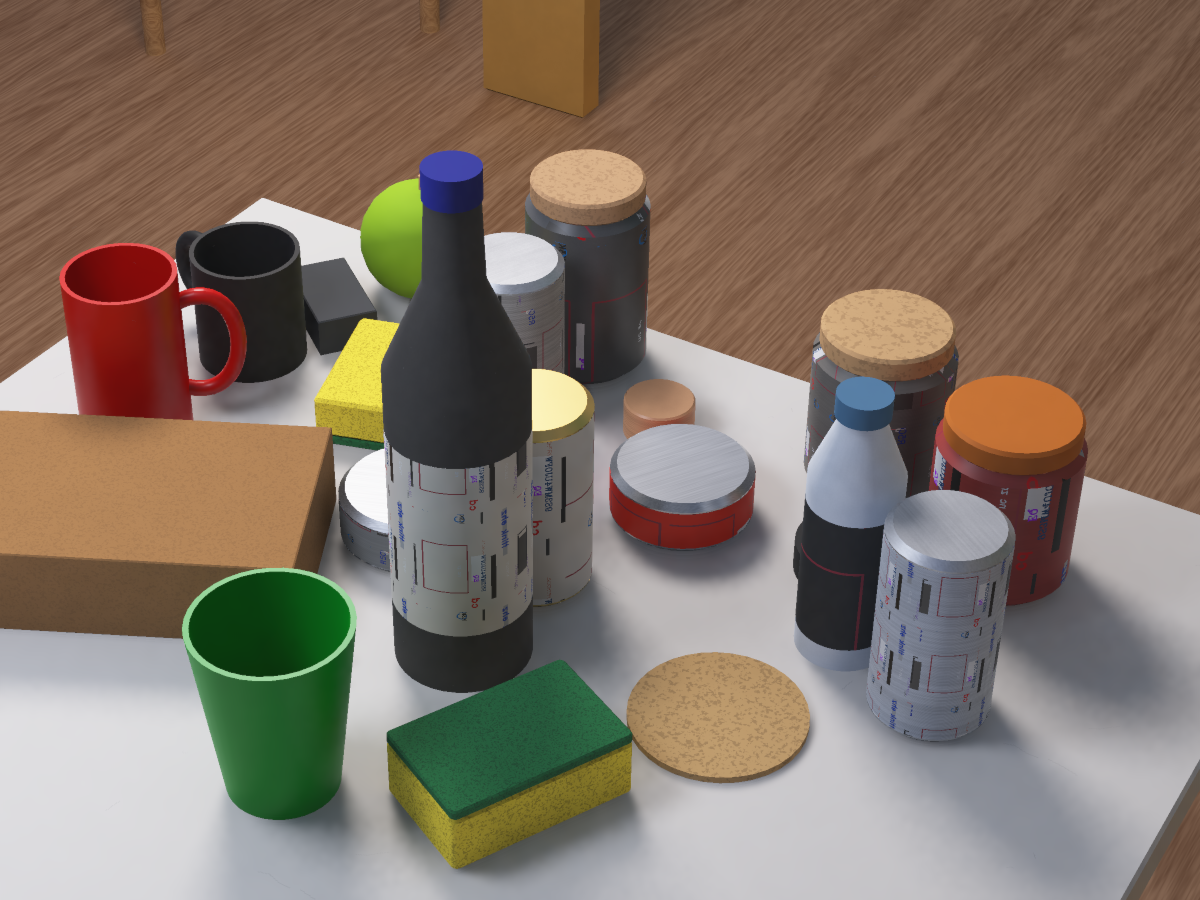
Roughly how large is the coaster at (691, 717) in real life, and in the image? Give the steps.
Actual size ≈ 9.7 cm
Opposite edges: (626, 717), (809, 717)
Size in pixels = 809 - 626 = 183 px
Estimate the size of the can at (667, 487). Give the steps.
Actual size ≈ 8.4 cm
Opposite edges: (609, 487), (754, 487)
Size in pixels = 754 - 609 = 145 px
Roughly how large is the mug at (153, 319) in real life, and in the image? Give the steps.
Actual size ≈ 10.5 cm
Opposite edges: (143, 244), (168, 418)
Size in pixels = sqrt((168 - 143)^2 + (418 - 244)^2) = 176 px
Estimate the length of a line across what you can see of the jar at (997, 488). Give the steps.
Actual size ≈ 8.2 cm
Opposite edges: (930, 477), (1079, 502)
Size in pixels = sqrt((1079 - 930)^2 + (502 - 477)^2) = 151 px
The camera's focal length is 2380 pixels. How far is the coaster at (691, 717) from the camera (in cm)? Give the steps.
Depth = focal length * actual size / size in pixels = 2380 * 9.7 / 183 = 126.2 cm
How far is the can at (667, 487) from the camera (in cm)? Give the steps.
Depth = focal length * actual size / size in pixels = 2380 * 8.4 / 145 = 137.9 cm
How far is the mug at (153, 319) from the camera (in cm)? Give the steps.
Depth = focal length * actual size / size in pixels = 2380 * 10.5 / 176 = 142.0 cm
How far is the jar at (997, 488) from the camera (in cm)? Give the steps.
Depth = focal length * actual size / size in pixels = 2380 * 8.2 / 151 = 129.2 cm
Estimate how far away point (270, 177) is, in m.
3.000
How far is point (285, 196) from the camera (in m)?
2.963
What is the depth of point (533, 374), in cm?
130.4
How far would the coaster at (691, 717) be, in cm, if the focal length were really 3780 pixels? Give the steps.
Depth = focal length * actual size / size in pixels = 3780 * 9.7 / 183 = 200.4 cm
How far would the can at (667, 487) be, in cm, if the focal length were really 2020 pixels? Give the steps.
Depth = focal length * actual size / size in pixels = 2020 * 8.4 / 145 = 117.0 cm
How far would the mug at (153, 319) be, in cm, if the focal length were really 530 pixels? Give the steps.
Depth = focal length * actual size / size in pixels = 530 * 10.5 / 176 = 31.6 cm
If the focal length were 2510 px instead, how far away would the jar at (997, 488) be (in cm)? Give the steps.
Depth = focal length * actual size / size in pixels = 2510 * 8.2 / 151 = 136.3 cm
